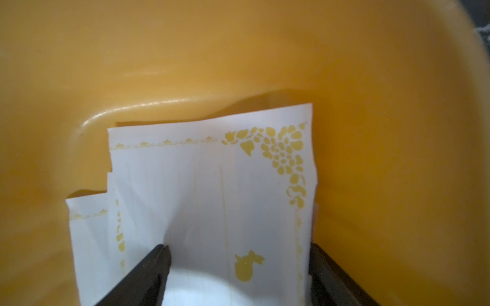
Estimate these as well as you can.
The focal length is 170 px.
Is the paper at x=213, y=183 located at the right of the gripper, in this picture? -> nope
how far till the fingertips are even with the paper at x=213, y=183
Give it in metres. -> Moving straight along its axis, the tool tip reaches the level of the paper at x=213, y=183 after 0.015 m.
